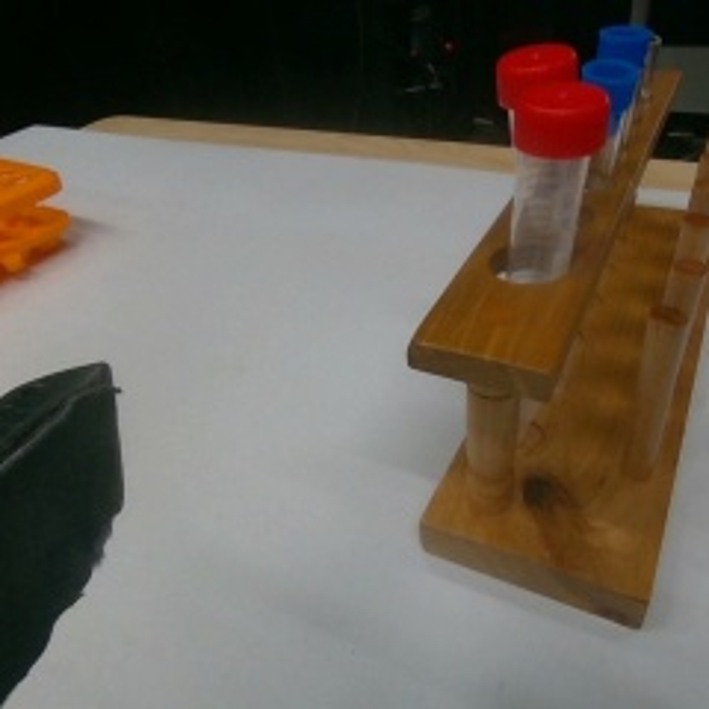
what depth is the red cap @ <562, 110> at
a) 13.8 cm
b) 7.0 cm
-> a)
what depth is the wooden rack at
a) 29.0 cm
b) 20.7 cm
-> b)
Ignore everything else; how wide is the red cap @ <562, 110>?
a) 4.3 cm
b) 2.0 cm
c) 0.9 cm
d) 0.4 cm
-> b)
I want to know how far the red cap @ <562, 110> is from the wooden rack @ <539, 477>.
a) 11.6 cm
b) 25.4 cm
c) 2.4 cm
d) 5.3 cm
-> a)
